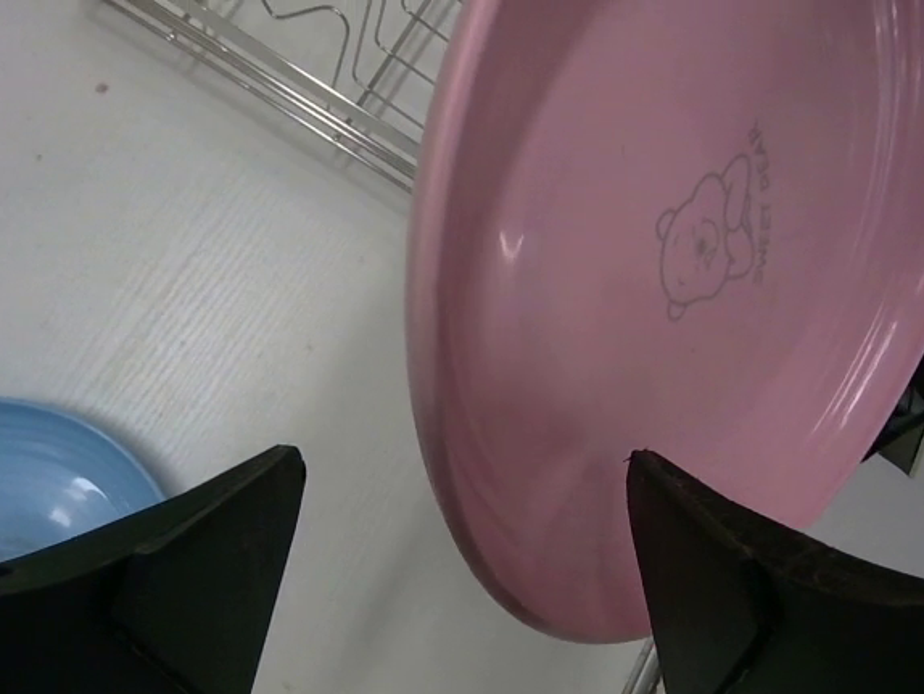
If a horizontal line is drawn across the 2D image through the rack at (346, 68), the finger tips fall below it.
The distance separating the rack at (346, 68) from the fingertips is 359 mm.
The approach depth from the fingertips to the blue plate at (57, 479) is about 101 mm.
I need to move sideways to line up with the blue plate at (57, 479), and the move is 234 mm left.
